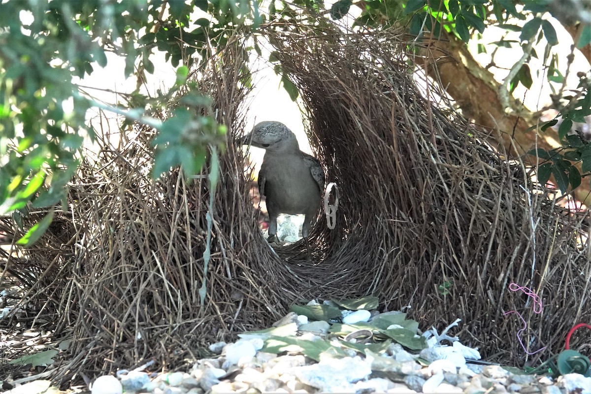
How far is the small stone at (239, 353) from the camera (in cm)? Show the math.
Opposite edges: (224, 357), (261, 344)
Real span ~ 6.1 cm
Span in pixels = sqrt((261 - 224)**2 + (357 - 344)**2) = 39 px
Focal length ~ 2790 px
Depth = focal length * real span / span in pixels = 2790 * 6.1 / 39 = 436.4 cm
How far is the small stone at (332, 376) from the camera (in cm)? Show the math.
Opposite edges: (293, 372), (371, 372)
Real span ~ 11.1 cm
Span in pixels = 371 - 293 = 78 px
Depth = focal length * real span / span in pixels = 2790 * 11.1 / 78 = 397.0 cm
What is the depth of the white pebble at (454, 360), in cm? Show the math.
Opposite edges: (446, 354), (466, 365)
Real span ~ 3.6 cm
Span in pixels = sqrt((466 - 446)**2 + (365 - 354)**2) = 23 px
Depth = focal length * real span / span in pixels = 2790 * 3.6 / 23 = 436.7 cm
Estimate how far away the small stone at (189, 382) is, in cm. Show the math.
Opposite edges: (181, 383), (199, 383)
Real span ~ 2.6 cm
Span in pixels = 199 - 181 = 18 px
Depth = focal length * real span / span in pixels = 2790 * 2.6 / 18 = 403.0 cm
